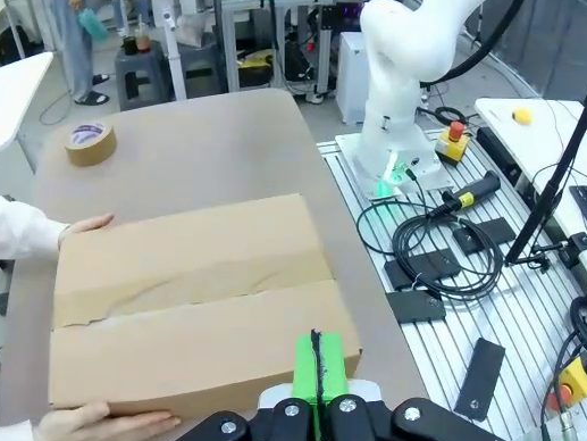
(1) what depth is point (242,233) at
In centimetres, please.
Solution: The depth is 52.3 centimetres.
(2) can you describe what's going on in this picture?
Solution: someone in white sleeves is holding a closed cardboard box on a brownish table, with a green-tipped gripper pointing at it from the bottom of the view. a roll of tape sits farther back on the table, and a white robot arm stands to the right beside coiled black cables. there are stools and another person's legs in the background.
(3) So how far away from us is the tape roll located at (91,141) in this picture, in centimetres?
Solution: 75.3 centimetres.
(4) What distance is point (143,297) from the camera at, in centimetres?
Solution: About 45.4 centimetres from the camera.
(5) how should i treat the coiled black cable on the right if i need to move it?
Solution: lift it gently as a loose coil and avoid yanking or sharply bending it, since it may still be plugged in.
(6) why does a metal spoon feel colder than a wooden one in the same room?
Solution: metal conducts heat away from your hand faster than wood does, so it feels colder even at the same temperature.
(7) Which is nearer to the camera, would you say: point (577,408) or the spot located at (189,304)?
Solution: Closer: the spot located at (189,304)
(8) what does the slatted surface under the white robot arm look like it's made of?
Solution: it looks like metal, probably aluminium.
